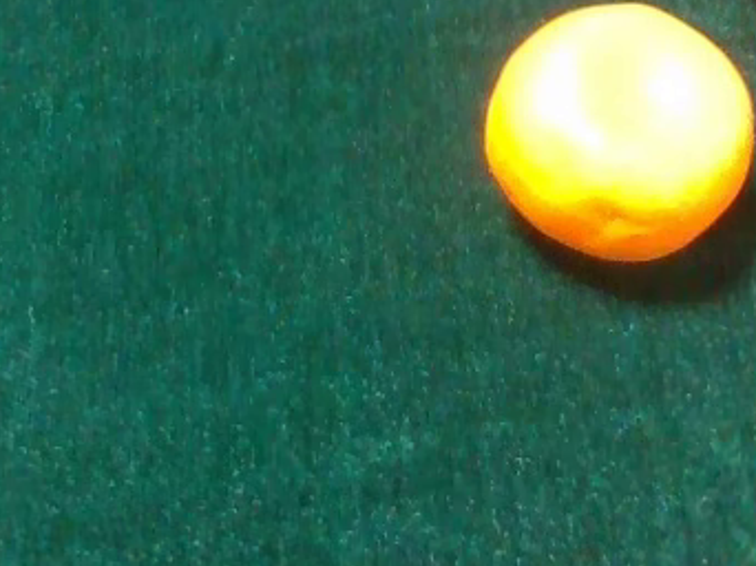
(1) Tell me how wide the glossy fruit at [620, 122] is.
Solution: 7 centimetres.
